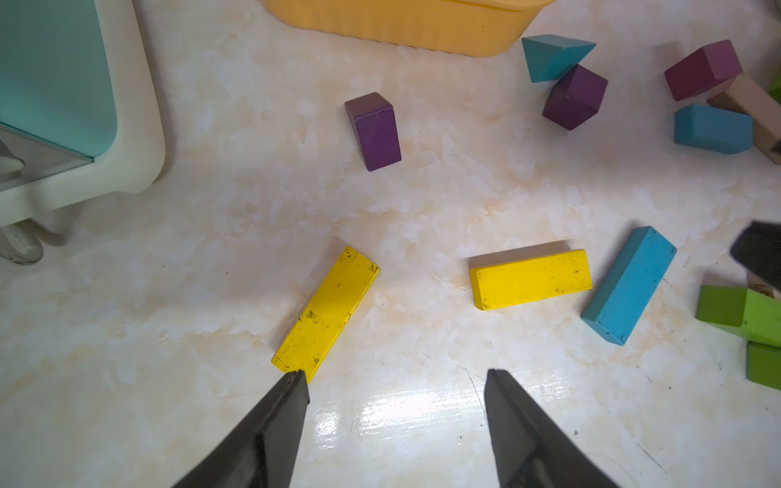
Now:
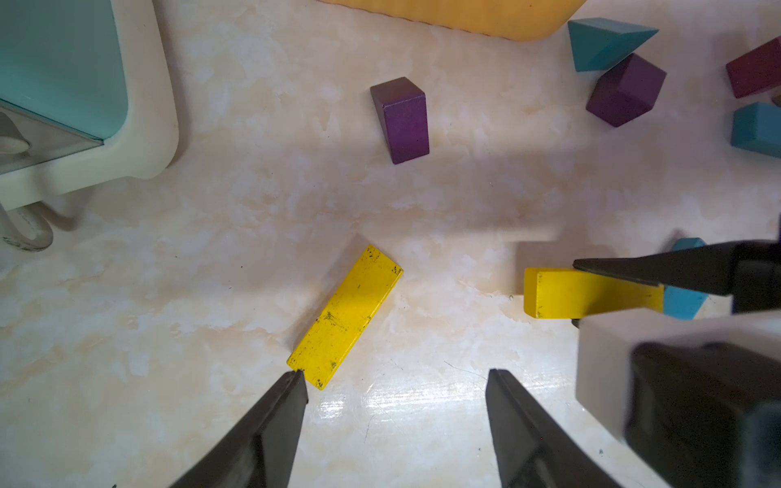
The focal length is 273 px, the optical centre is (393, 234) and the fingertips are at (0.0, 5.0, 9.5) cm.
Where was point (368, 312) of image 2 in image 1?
[348, 309]
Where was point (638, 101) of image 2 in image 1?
[585, 106]
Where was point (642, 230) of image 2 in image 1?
[600, 222]
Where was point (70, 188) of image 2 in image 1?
[61, 203]
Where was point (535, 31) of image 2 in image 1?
[491, 48]
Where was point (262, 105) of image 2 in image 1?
[244, 122]
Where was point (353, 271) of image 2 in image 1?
[332, 271]
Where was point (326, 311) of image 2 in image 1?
[307, 310]
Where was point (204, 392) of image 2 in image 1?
[192, 396]
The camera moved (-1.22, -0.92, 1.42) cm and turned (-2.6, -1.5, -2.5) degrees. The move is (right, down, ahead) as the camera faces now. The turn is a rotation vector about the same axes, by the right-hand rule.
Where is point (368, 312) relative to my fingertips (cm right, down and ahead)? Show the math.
Same point in image 1: (348, 309)
Lens distortion: small
Corrected for the turn = (348, 309) rotated by (2.6, 1.5, 2.5) degrees = (353, 294)
Parallax in y = 294 - 312 = -18 px
Pixels from centre = 294 - 234 = 60 px
Depth = (focal length · move down - pixels from centre · move ahead) / parallax = (273 · (-0.92) - 60 · 1.42) / (-18) = (-251.16 - 85.2) / (-18) = -336.36 / (-18) = 18.7 cm
Right of the camera ≈ -1.7 cm
Down from the camera ≈ 5.0 cm
Offset = (right, down, depth) - fingertips = (-1.7, 5.0, 18.7) - (0.0, 5.0, 9.5) = (-1.7, 0.0, 9.2) cm
Between the fingers? no
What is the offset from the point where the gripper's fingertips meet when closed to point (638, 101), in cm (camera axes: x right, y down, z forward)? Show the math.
Same point in image 1: (585, 106)
Lens distortion: small
Corrected for the turn = (585, 106) rotated by (2.6, 1.5, 2.5) degrees = (606, 97)
Parallax in x = 606 - 638 = -32 px
Pixels from centre = 606 - 393 = 213 px
Depth = (focal length · move right - pixels from centre · move ahead) / parallax = (273 · (-1.22) - 213 · 1.42) / (-32) = (-333.06 - 302.46) / (-32) = -635.52 / (-32) = 19.9 cm
Right of the camera ≈ 17.9 cm
Down from the camera ≈ -9.0 cm
Offset = (right, down, depth) - fingertips = (17.9, -9.0, 19.9) - (0.0, 5.0, 9.5) = (17.9, -14.0, 10.4) cm
Between the fingers? no
